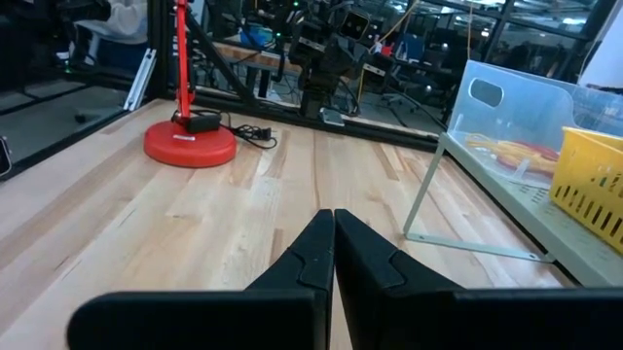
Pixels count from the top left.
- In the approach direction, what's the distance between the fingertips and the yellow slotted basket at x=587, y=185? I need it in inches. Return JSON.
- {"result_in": 4.7}
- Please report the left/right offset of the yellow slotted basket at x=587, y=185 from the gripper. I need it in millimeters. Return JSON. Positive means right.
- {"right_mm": 195}
